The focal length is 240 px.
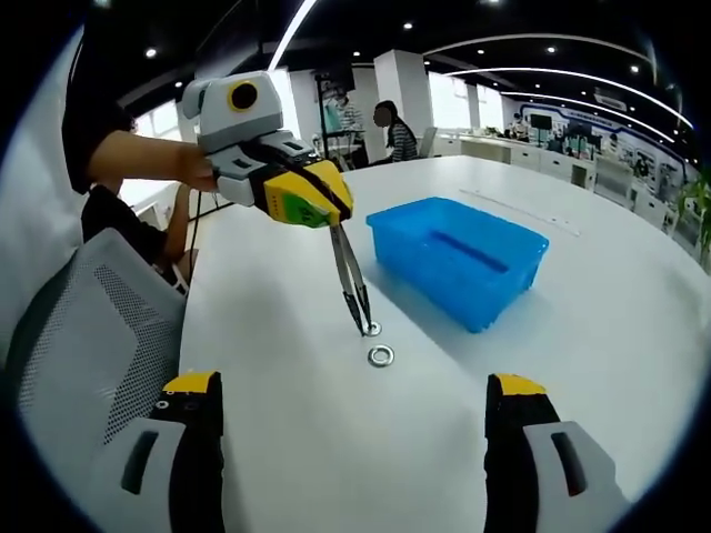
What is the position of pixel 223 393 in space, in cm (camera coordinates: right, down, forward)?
(-10.4, 9.5, 14.4)

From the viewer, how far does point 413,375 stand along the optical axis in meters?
0.15

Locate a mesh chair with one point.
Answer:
(88, 323)

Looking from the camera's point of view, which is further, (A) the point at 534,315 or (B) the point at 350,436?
(A) the point at 534,315

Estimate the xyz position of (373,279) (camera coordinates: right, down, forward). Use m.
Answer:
(0.018, 0.008, 0.247)

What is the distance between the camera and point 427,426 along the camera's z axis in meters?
0.11

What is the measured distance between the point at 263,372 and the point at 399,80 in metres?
4.60

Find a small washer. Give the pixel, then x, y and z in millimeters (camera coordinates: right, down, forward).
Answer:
(373, 330), at (14, 48, 189)

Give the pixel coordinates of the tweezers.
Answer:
(350,272)

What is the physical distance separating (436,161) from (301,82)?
4.16 meters

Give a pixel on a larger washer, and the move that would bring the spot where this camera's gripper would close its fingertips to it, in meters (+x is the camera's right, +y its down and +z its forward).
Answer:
[382, 354], offset (0.015, 0.000, 0.041)

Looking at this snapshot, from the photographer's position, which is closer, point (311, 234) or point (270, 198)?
point (270, 198)

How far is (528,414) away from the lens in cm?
5.7

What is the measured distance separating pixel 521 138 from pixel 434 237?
558.4cm

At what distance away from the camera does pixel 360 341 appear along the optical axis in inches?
7.12

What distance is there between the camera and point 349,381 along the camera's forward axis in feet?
0.50

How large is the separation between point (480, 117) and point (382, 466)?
21.736 feet

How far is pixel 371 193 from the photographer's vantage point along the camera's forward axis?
51.8 centimetres

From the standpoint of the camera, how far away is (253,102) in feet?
0.47

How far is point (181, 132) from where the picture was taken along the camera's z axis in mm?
2757

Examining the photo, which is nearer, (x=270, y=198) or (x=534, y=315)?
(x=270, y=198)
